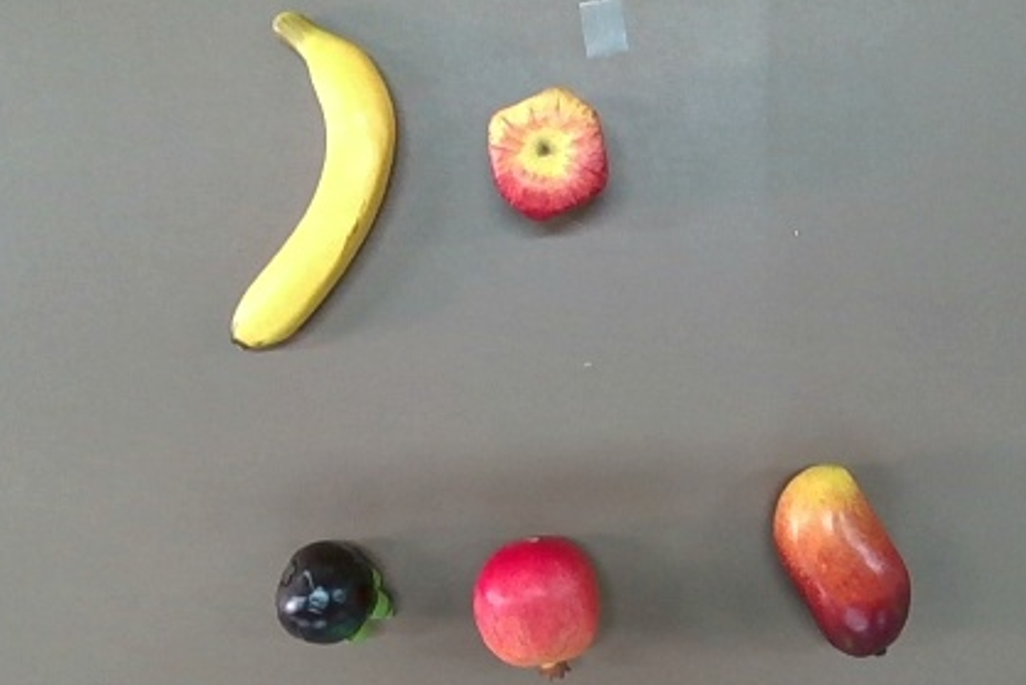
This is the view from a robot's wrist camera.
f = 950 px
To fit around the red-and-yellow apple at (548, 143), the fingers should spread 60 mm.
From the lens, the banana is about 543 mm away.
